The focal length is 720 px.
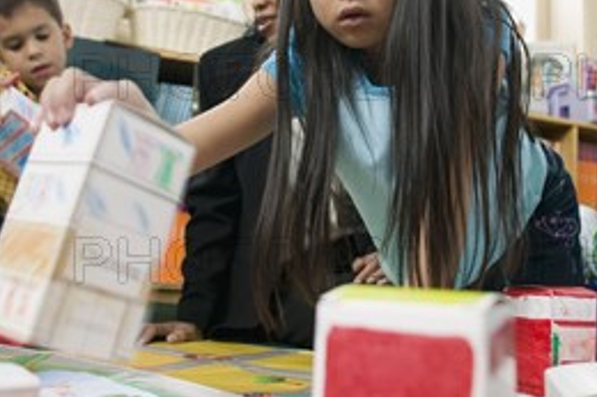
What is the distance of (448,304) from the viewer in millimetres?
371

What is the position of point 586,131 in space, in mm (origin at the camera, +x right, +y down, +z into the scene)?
(1009, -237, 2519)

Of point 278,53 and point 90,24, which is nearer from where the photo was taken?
point 278,53

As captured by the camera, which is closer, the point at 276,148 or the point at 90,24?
the point at 276,148

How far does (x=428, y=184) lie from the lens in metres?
0.80

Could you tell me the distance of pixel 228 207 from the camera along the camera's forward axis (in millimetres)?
1456

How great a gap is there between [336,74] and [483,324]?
1.82 feet

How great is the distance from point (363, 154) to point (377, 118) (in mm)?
54

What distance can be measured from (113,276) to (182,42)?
5.27ft

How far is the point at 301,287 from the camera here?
100 cm

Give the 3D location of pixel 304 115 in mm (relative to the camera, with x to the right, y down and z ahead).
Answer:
(7, -103, 880)

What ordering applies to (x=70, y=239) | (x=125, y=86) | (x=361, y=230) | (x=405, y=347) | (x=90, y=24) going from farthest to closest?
1. (x=90, y=24)
2. (x=361, y=230)
3. (x=125, y=86)
4. (x=70, y=239)
5. (x=405, y=347)

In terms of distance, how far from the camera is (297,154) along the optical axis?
37.3 inches

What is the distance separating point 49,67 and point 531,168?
0.91 meters

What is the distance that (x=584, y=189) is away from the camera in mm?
2488

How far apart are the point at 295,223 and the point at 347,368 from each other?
489 mm

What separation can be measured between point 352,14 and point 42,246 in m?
0.45

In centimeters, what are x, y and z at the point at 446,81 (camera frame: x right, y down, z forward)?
(16, -13, 78)

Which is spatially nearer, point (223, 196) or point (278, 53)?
point (278, 53)

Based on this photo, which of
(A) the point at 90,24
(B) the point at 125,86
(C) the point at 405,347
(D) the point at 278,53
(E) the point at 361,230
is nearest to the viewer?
(C) the point at 405,347

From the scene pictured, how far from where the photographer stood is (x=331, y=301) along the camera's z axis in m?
0.39

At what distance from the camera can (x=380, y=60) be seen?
88 centimetres

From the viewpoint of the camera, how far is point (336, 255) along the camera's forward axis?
1.30m
